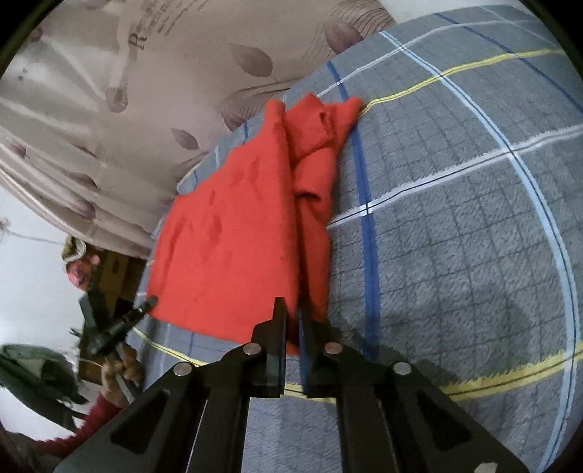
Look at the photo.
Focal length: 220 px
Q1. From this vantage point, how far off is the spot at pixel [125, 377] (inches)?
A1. I'd estimate 11in.

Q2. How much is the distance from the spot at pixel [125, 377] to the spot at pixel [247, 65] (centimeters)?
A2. Just about 60cm.

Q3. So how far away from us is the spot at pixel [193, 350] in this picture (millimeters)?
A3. It's 216mm away.

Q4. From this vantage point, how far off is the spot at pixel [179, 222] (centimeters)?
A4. I'd estimate 35cm.

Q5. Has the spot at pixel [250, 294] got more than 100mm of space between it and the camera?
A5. yes

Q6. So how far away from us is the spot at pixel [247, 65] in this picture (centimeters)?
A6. 29cm or so.

